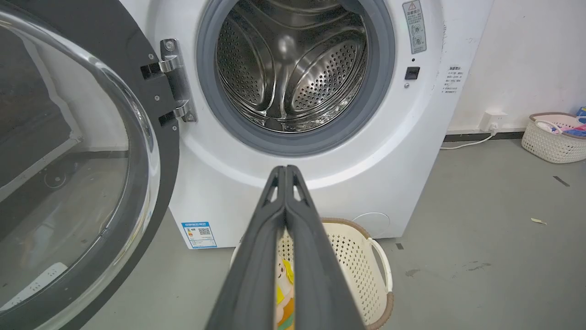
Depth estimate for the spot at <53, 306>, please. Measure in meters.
approximately 0.208 m
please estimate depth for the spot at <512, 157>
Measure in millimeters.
approximately 974 mm
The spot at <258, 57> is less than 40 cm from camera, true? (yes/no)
no
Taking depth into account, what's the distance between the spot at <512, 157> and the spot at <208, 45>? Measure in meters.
approximately 1.315 m
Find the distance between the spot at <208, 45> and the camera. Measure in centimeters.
approximately 35.2 cm
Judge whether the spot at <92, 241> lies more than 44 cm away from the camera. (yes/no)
no
